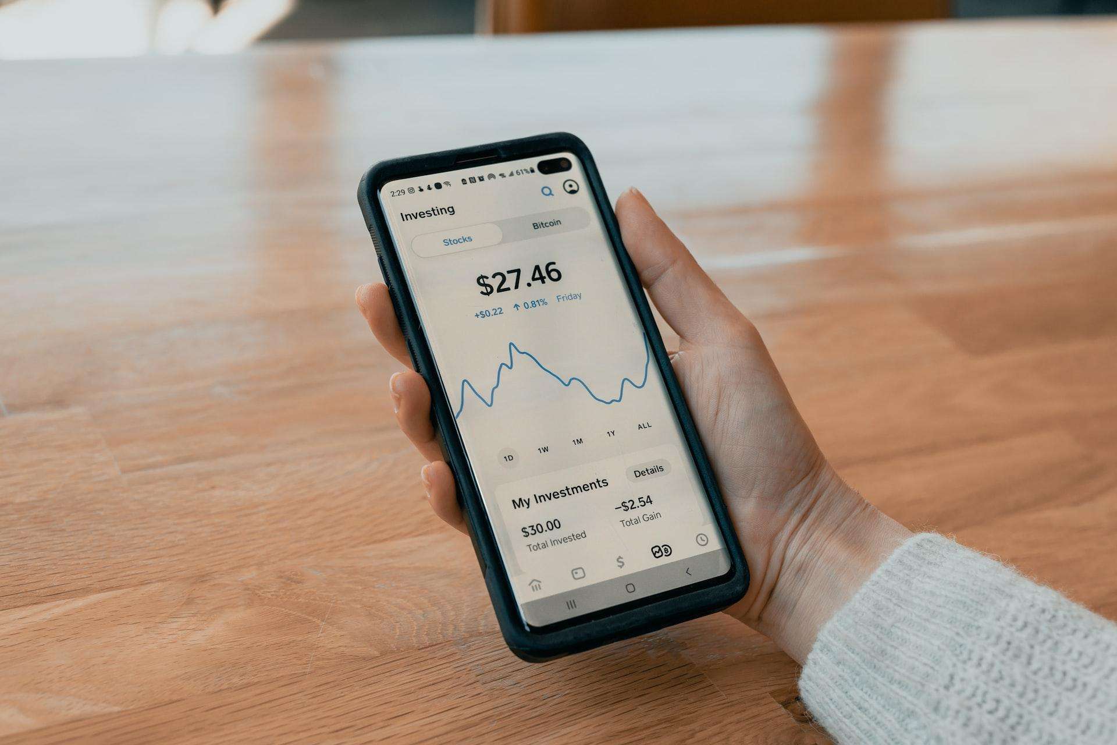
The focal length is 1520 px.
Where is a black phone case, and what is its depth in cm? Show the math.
Position in the image: (456, 454)
Edge pixels: (438, 154), (630, 632)
Apparent size = √((630 - 438)² + (632 - 154)²) = 515 px
True size ≈ 15.0 cm
Distance = focal length · true size / apparent size = 1520 · 15.0 / 515 = 44.3 cm
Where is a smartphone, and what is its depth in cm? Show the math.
Position in the image: (551, 397)
Edge pixels: (457, 151), (644, 629)
Apparent size = √((644 - 457)² + (629 - 151)²) = 513 px
True size ≈ 15.5 cm
Distance = focal length · true size / apparent size = 1520 · 15.5 / 513 = 45.9 cm
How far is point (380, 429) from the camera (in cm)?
50.8
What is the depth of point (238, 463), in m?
0.485
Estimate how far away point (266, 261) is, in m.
0.583
